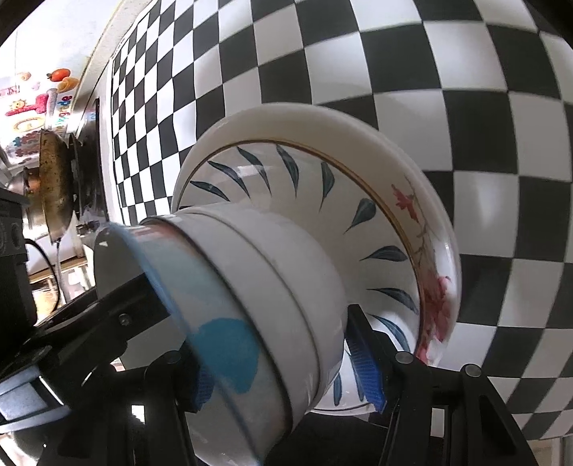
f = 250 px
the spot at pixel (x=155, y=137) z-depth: 10 in.
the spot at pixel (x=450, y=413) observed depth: 2 in.
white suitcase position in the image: Can't see any white suitcase.
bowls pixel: (x=273, y=286)
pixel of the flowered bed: Not in the image.
